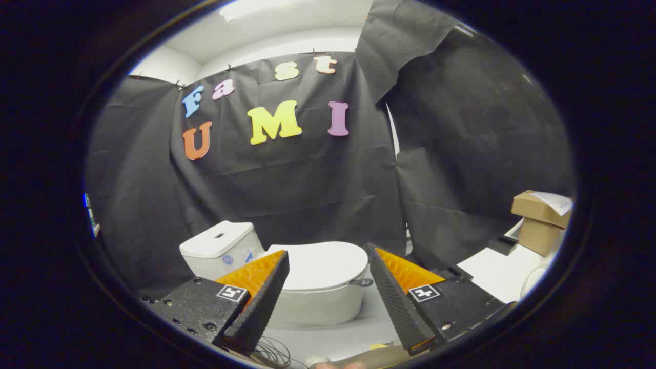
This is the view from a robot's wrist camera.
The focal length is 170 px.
the point at <279, 102> depth estimate ... 110.1 cm
the toilet lid at <321, 264> range from camera ... 54.1 cm
distance camera to the point at <220, 203> ... 115.2 cm
the toilet lid at <321, 264> distance from the point at <291, 104> ... 122.9 cm
range to the point at <323, 272> ... 48.5 cm
the point at <382, 188> z-depth ... 117.4 cm
depth of the point at <448, 156> ... 61.1 cm
